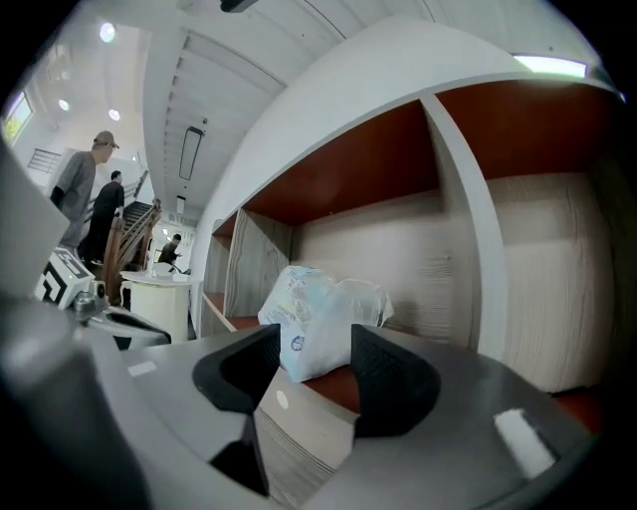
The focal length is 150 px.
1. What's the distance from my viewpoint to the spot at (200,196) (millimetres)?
2844 mm
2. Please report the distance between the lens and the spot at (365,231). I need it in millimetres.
230 mm
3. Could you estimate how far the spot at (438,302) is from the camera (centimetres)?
14.4 cm
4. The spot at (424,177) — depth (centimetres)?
15.1 cm
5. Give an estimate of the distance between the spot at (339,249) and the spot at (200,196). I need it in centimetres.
401.3 cm
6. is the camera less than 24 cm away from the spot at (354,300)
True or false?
True
